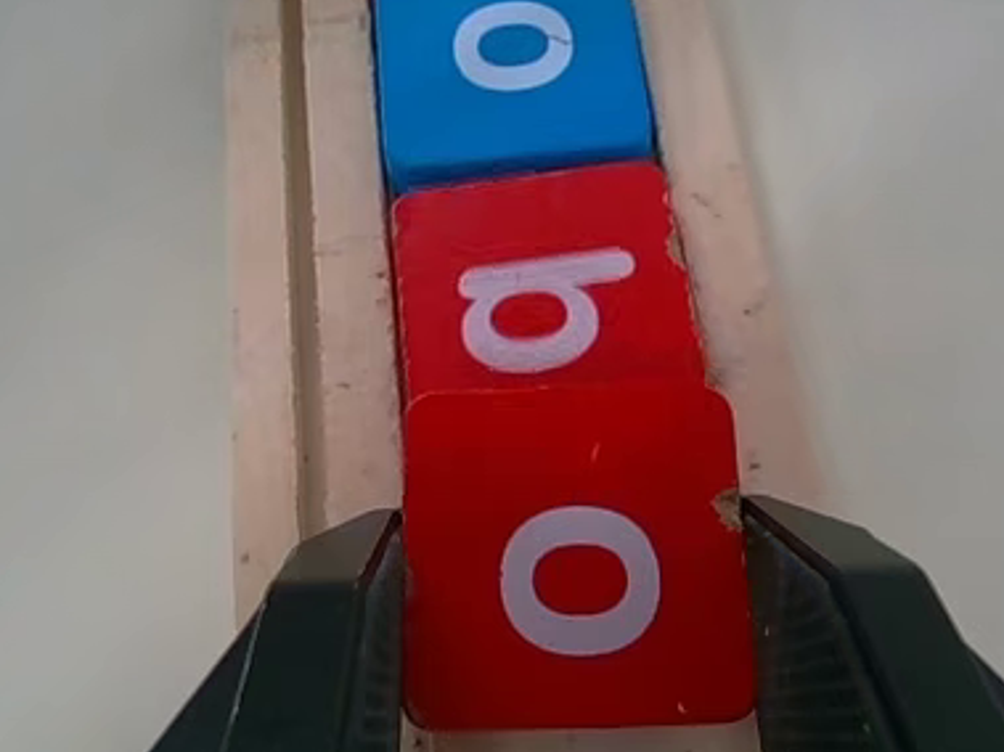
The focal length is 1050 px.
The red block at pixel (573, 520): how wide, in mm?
about 30 mm
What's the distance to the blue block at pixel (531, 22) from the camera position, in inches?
about 5 in
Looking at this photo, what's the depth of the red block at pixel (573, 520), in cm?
about 9 cm
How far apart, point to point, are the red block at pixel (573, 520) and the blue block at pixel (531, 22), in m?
about 0.07 m
